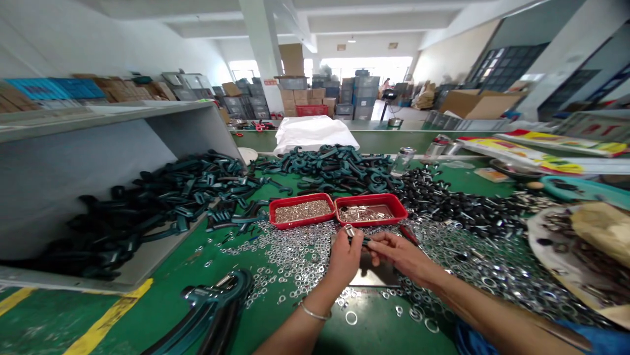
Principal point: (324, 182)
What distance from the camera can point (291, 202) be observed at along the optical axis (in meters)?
0.531

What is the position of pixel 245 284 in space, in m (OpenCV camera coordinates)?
(-0.155, 0.268, 0.303)

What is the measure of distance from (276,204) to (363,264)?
1.109 ft

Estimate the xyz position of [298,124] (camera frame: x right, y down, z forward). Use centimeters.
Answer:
(-15.7, -47.6, 92.2)

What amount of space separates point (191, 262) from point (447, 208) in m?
0.798

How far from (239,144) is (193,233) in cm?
129.3

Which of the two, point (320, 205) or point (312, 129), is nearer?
point (320, 205)

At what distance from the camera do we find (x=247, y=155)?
97.7 centimetres

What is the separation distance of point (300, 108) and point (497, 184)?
353.7cm

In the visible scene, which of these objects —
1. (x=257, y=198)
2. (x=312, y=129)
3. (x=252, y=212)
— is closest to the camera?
(x=252, y=212)

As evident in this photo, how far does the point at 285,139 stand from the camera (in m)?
0.775

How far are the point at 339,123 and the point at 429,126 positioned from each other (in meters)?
1.516

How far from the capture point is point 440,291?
24.5 centimetres

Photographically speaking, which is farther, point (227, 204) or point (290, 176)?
point (290, 176)

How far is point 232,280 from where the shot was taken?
318 mm

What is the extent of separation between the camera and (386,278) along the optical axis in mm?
356

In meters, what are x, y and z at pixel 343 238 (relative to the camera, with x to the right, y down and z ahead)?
(0.039, 0.152, 0.317)

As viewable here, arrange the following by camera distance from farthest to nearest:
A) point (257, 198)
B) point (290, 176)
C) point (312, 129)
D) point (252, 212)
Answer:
point (312, 129), point (290, 176), point (257, 198), point (252, 212)

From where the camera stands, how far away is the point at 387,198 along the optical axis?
50.7cm

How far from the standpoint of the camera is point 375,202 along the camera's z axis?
0.527 m

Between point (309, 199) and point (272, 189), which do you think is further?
point (272, 189)

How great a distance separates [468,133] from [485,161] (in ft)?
2.076

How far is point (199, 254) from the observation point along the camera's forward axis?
420 millimetres
